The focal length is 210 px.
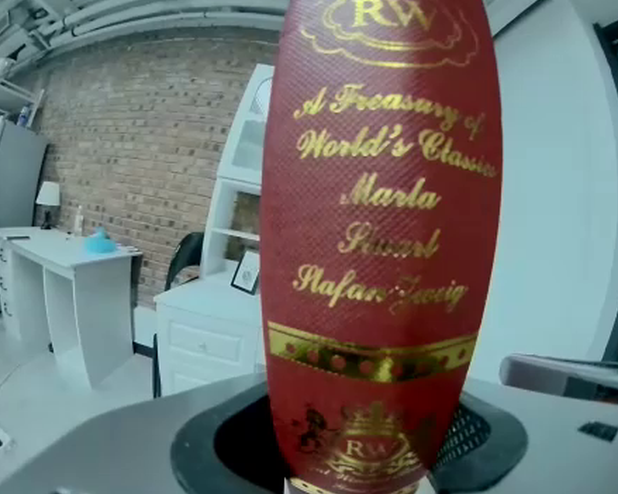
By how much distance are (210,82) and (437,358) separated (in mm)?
1902

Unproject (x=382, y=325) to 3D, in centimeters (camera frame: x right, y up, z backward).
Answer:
(1.8, -2.0, -4.9)

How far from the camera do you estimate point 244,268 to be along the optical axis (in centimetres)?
105.3

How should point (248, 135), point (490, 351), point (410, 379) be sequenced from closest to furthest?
point (410, 379)
point (490, 351)
point (248, 135)

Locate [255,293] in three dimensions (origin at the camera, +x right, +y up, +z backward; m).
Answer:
(-0.255, -0.216, -0.994)

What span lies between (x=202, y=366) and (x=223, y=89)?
1.661m

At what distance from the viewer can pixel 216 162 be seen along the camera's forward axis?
1.336 meters

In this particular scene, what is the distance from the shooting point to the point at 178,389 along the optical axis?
2.416 feet

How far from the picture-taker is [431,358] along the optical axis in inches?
1.94

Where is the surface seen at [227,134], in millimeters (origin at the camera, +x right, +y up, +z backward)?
(-553, 741, -1325)

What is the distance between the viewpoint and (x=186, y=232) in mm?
1360

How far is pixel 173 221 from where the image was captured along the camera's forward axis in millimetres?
1357

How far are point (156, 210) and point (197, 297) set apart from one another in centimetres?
92.0

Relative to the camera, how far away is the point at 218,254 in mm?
1209

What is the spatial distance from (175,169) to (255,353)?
4.298ft

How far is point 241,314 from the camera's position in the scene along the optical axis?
765 millimetres

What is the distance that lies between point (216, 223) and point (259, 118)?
22.52 inches

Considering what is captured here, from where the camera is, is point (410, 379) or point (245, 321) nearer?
point (410, 379)

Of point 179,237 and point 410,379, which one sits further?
point 179,237

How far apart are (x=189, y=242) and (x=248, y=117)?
26.66 inches

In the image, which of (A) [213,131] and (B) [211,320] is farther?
(A) [213,131]

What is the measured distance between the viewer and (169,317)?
2.353 ft

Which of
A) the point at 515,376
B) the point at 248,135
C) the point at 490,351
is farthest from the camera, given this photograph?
the point at 248,135
